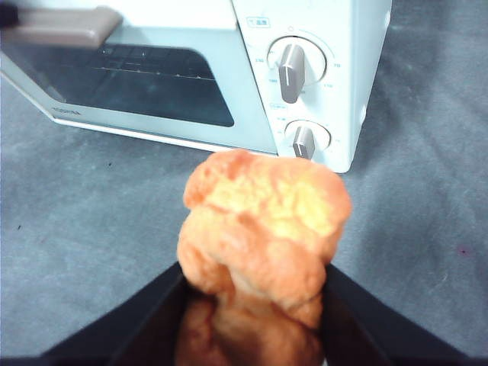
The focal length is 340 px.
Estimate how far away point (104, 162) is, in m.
0.416
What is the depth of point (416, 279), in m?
0.276
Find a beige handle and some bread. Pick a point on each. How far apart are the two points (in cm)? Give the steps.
Beige handle: pixel (56, 27), depth ≈ 22.1 cm
Bread: pixel (261, 230), depth ≈ 9.2 cm
Offset across the image ≈ 17.0 cm
Depth offset = 22.1 - 9.2 = 12.9 cm
Straight-line distance = √(offset across the image² + depth offset²) = √(17.0² + 12.9²) = 21.3 cm
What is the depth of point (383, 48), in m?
0.404
